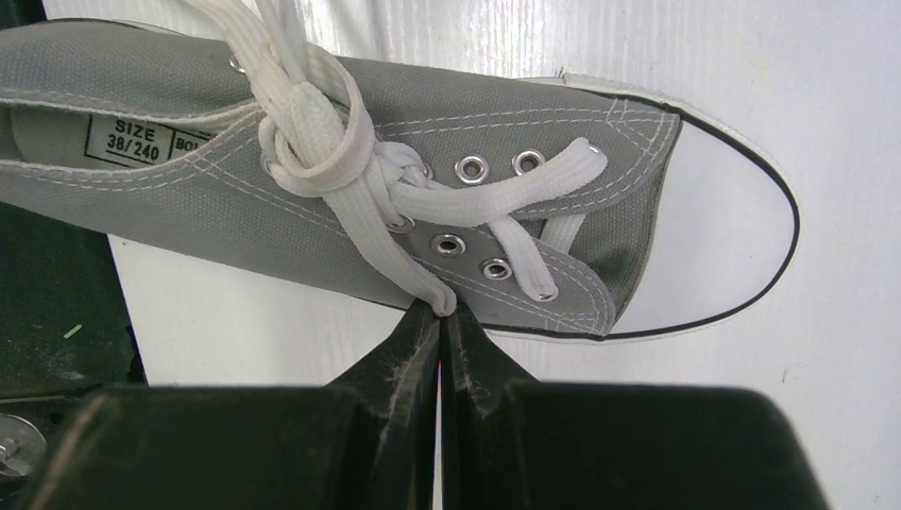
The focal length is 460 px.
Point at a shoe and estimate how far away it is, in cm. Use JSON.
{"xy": [386, 183], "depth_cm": 10.8}
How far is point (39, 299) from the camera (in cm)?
17.9
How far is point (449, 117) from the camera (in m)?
0.127
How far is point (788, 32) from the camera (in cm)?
15.8
